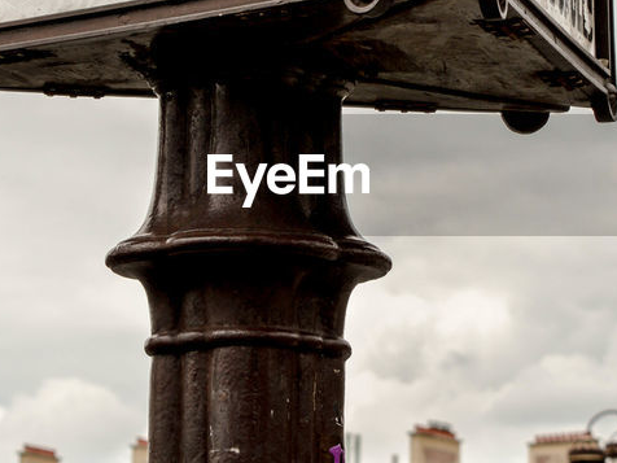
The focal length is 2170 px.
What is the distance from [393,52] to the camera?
11.0 feet

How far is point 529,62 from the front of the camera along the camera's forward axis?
340cm

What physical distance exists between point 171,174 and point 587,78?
0.69 metres

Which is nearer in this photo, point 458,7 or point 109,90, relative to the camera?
point 458,7

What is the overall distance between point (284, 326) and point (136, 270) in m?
0.26

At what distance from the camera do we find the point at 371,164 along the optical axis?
152 inches

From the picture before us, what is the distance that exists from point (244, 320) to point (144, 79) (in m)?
0.53

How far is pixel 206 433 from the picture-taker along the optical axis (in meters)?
3.24

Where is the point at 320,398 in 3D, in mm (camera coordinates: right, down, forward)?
(19, 252, 3292)

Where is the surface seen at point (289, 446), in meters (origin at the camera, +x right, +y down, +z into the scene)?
(-0.03, 0.32, 3.22)

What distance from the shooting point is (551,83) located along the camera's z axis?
139 inches

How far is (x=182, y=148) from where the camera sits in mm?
3398

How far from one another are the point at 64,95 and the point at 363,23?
28.8 inches

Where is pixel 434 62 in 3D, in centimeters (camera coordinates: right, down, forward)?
(20, -27, 342)

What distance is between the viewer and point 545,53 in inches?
131

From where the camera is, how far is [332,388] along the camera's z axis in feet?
10.9

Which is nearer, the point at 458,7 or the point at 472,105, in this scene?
the point at 458,7

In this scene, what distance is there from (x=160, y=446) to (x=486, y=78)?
2.63 ft

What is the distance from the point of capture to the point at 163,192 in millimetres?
3407

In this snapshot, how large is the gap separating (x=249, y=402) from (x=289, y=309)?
163mm
